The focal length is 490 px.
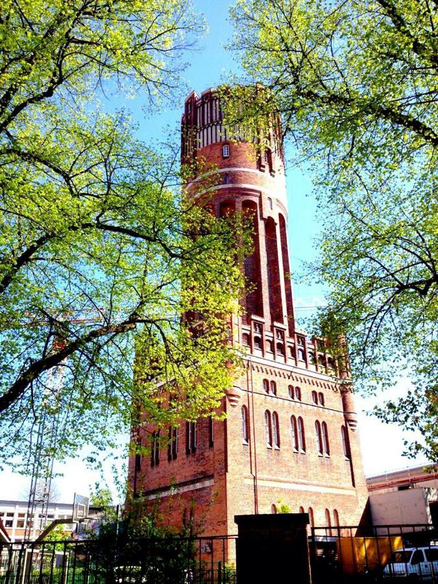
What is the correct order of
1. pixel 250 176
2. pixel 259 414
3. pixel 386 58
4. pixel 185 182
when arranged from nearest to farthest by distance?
1. pixel 386 58
2. pixel 185 182
3. pixel 259 414
4. pixel 250 176

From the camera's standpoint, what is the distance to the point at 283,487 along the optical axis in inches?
906

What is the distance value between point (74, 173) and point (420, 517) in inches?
996

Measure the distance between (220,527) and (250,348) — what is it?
8399mm

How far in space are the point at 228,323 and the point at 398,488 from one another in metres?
20.9

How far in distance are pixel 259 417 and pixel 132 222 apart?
15283 millimetres

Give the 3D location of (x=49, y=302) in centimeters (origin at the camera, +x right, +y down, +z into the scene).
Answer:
(-382, 24, 1110)

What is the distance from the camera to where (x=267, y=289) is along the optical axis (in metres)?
28.7

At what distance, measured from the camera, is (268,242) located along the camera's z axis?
3092 cm

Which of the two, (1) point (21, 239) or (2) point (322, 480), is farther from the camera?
(2) point (322, 480)

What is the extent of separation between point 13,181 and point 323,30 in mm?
6468

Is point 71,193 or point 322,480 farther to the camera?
point 322,480

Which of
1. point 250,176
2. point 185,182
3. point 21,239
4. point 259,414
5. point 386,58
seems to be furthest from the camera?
point 250,176

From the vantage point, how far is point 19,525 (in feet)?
242

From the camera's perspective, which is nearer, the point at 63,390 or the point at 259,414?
the point at 63,390

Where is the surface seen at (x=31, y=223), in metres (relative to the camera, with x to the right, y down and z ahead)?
(-3.63, -1.33, 9.52)

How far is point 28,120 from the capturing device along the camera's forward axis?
443 inches

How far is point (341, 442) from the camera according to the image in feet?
89.8

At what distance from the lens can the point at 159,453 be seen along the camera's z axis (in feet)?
86.3

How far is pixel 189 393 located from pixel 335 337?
4.06m

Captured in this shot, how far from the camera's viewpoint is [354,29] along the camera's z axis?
894cm

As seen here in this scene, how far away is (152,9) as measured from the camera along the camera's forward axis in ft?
38.1

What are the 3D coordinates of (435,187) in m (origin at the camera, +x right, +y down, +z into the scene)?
(4.20, -2.02, 9.53)
